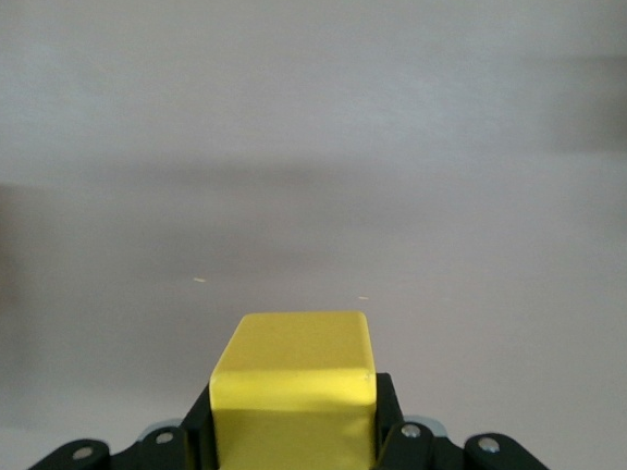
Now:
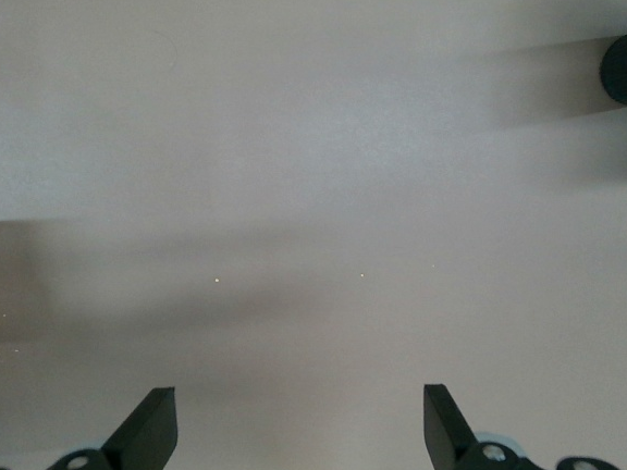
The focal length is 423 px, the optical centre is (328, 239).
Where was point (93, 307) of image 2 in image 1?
[61, 288]
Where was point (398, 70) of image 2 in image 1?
[443, 64]
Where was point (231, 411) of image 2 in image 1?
hidden
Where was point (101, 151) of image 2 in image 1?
[82, 116]
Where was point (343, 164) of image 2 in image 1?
[359, 169]
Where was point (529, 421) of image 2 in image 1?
out of view
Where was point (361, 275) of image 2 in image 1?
[362, 298]
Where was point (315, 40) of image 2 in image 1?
[346, 14]
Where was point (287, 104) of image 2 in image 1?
[303, 89]
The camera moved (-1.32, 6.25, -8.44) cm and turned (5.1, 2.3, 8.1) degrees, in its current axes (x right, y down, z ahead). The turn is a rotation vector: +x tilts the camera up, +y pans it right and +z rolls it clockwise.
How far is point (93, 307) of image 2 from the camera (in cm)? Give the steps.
Same point in image 1: (61, 288)
Lens distortion: small
Corrected for the turn = (61, 288) rotated by (-5.1, -2.3, -8.1) degrees = (44, 369)
Parallax in y = 369 - 307 = 62 px
Pixels from centre = 369 - 239 = 130 px
Depth = (focal length × move down - pixels from centre × move ahead) / parallax = (423 × 6.25 - 130 × (-8.44)) / 62 = (2643.75 - (-1097.2)) / 62 = 3740.95 / 62 = 60.3 cm
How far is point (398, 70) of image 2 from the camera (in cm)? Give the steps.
Same point in image 1: (443, 64)
Lens distortion: small
Corrected for the turn = (443, 64) rotated by (-5.1, -2.3, -8.1) degrees = (399, 95)
Parallax in y = 95 - 70 = 25 px
Pixels from centre = 95 - 239 = -144 px
Depth = (focal length × move down - pixels from centre × move ahead) / parallax = (423 × 6.25 - (-144) × (-8.44)) / 25 = (2643.75 - 1215.36) / 25 = 1428.39 / 25 = 57.1 cm
